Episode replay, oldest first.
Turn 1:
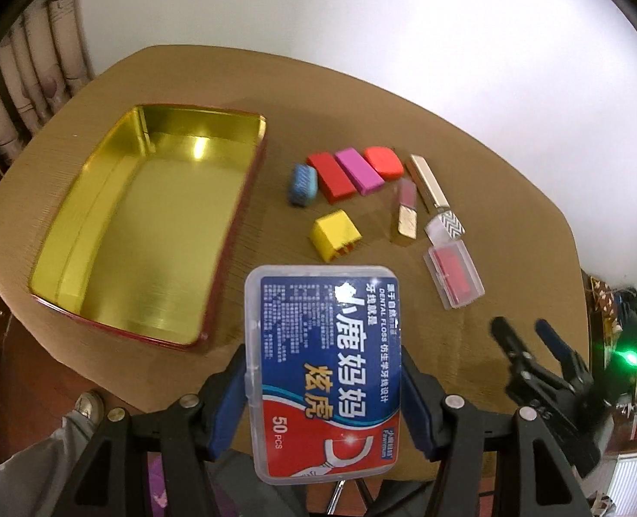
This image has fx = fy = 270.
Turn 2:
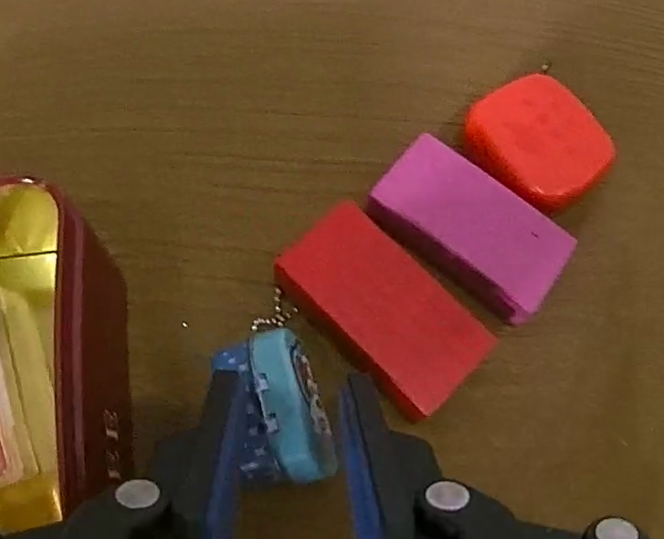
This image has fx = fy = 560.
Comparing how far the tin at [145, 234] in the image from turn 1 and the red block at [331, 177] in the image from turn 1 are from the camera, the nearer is the tin.
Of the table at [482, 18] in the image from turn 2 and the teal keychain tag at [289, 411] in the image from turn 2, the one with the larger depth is the table.
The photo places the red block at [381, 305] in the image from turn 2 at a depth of 0.15 metres.
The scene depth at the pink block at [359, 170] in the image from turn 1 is 0.28 metres.
